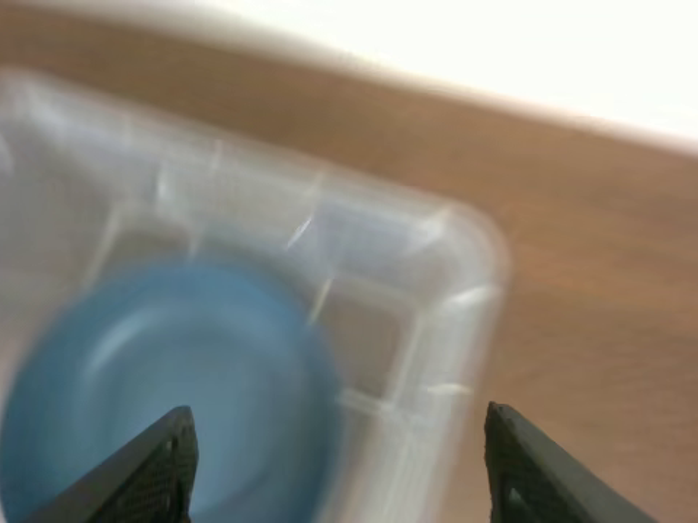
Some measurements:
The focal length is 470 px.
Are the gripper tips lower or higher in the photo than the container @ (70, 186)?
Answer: lower
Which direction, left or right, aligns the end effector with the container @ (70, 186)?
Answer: left
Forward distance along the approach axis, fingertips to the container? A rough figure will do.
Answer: 296 millimeters
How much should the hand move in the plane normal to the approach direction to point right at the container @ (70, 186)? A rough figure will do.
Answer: 212 millimeters left, 32 millimeters down
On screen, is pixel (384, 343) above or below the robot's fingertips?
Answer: above
